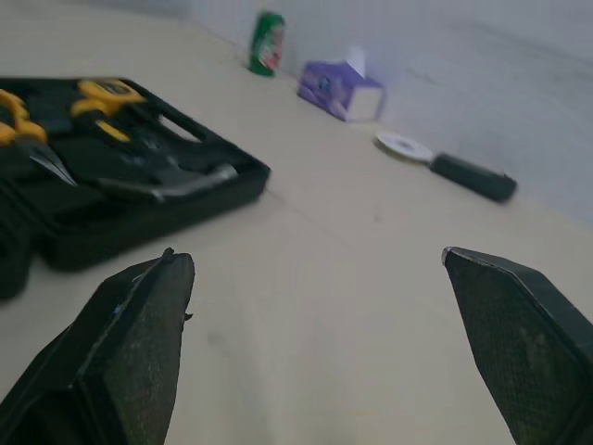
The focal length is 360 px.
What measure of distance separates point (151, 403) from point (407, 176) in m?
0.469

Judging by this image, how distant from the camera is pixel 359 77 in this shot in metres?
0.608

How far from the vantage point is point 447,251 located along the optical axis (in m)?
0.100

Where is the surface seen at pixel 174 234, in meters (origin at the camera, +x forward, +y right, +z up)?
(0.259, -0.087, -0.006)

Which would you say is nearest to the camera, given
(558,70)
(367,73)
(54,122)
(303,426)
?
(303,426)

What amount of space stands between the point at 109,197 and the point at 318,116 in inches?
16.56

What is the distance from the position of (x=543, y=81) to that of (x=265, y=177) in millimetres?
452

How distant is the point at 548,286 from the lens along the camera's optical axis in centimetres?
6.8

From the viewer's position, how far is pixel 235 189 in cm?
28.9

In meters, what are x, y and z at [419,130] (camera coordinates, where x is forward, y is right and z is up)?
(0.632, 0.214, 0.165)

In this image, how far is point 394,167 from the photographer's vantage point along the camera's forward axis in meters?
0.507

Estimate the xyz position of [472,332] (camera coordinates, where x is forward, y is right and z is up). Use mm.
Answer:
(87, 42, -26)

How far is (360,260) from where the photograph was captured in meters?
0.296

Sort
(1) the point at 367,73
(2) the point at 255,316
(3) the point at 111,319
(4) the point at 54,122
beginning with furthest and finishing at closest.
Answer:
(1) the point at 367,73 → (4) the point at 54,122 → (2) the point at 255,316 → (3) the point at 111,319

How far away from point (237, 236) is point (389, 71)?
502 millimetres

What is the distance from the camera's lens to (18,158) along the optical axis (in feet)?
0.798

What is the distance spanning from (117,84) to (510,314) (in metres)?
0.416

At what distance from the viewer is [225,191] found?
0.924ft

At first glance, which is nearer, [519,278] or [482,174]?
[519,278]

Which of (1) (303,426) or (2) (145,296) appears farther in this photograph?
(1) (303,426)

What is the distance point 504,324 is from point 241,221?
241mm

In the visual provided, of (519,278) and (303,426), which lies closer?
(519,278)

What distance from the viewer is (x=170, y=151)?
0.999 ft
